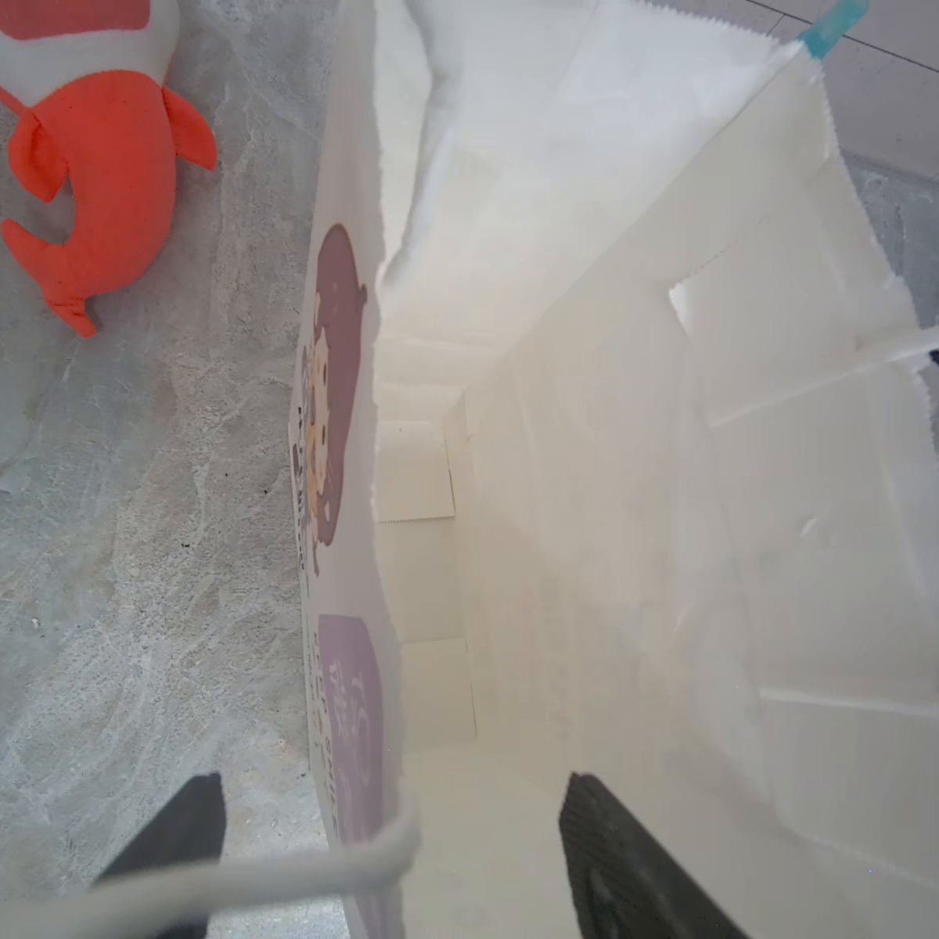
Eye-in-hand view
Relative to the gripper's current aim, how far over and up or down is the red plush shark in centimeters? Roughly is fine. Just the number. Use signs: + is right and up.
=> [-17, 16]
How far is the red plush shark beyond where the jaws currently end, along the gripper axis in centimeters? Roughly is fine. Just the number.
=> 29
